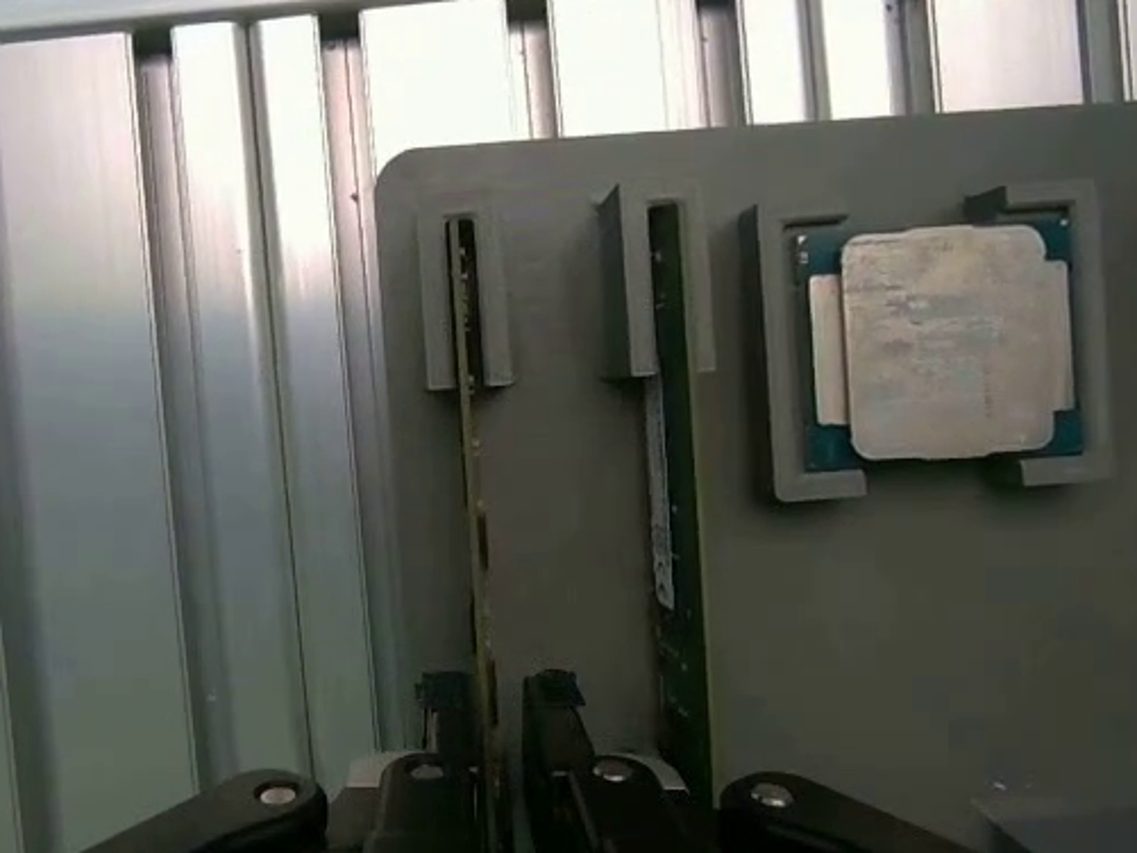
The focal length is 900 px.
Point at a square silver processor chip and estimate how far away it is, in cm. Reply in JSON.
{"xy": [956, 311], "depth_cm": 16.6}
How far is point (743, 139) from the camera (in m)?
0.181
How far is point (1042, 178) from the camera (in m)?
0.180
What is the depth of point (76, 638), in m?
0.192
